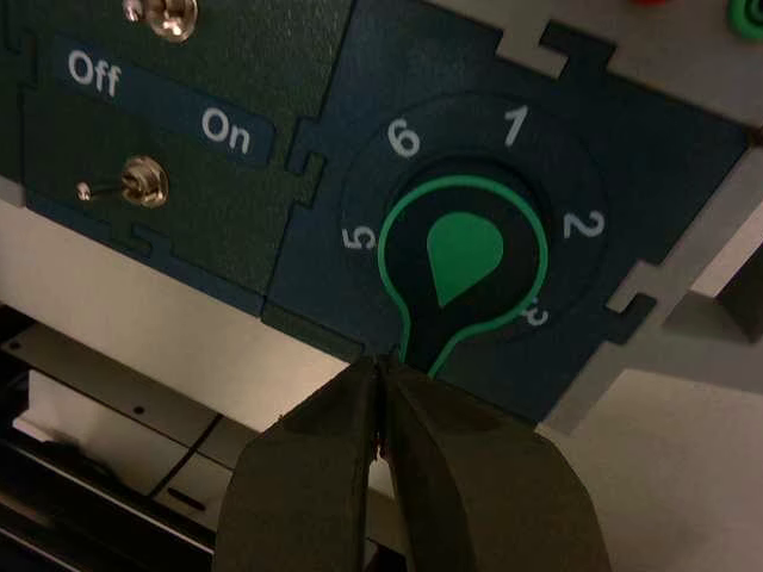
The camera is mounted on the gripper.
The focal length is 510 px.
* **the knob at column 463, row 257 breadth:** 4.0 cm
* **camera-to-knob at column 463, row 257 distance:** 12.4 cm
